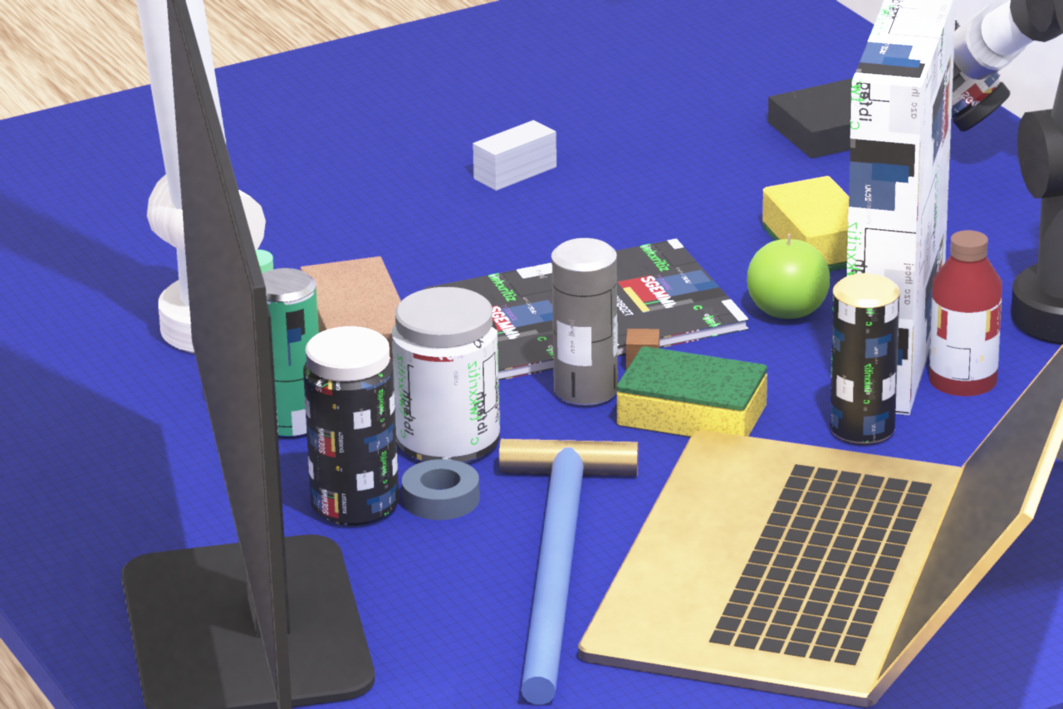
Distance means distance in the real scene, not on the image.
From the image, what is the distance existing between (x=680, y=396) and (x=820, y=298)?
22.3cm

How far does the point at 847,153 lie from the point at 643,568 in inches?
29.96

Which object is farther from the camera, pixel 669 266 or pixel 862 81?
pixel 669 266

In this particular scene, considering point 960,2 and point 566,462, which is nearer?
point 566,462

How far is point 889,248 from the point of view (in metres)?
2.946

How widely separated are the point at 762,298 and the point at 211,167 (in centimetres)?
73.8

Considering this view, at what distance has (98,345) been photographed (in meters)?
3.146

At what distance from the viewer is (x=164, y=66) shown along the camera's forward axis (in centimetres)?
300.4

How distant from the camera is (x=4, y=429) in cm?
302.5

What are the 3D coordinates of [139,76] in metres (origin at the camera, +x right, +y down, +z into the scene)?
(-0.612, -0.433, 5.721)

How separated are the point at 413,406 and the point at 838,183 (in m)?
0.620

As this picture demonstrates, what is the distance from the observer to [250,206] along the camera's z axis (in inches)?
121.56

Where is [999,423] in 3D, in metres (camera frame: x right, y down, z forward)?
(0.367, 0.054, 2.879)

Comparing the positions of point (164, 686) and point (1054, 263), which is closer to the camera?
point (164, 686)

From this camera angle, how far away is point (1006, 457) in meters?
2.744

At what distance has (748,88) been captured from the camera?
3569mm

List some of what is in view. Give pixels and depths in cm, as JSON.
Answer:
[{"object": "jar", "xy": [350, 426], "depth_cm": 283.3}, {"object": "sponge", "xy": [810, 217], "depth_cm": 324.1}]

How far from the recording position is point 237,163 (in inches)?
135.69
